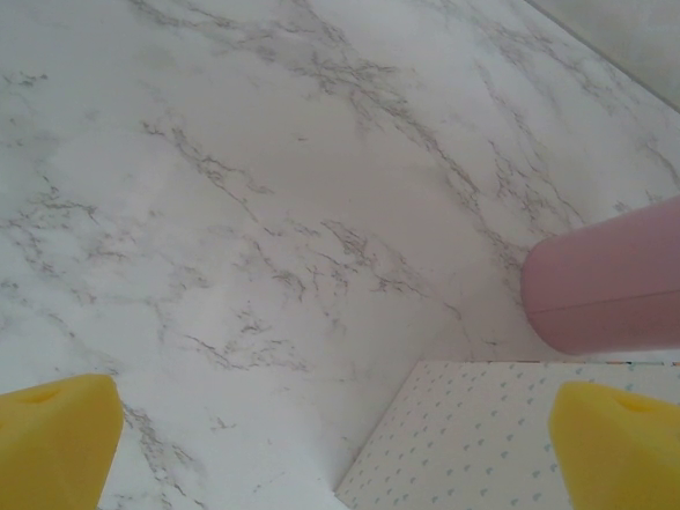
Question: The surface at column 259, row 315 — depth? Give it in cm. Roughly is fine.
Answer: Roughly 30cm

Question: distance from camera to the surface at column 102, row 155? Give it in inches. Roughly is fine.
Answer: Roughly 11in

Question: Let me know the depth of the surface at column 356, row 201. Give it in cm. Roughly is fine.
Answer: Roughly 35cm

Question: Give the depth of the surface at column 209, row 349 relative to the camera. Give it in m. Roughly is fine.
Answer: Roughly 0.28m

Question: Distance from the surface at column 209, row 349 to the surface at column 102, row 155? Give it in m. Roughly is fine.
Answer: Roughly 0.14m

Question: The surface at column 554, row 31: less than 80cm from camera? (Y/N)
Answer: Y

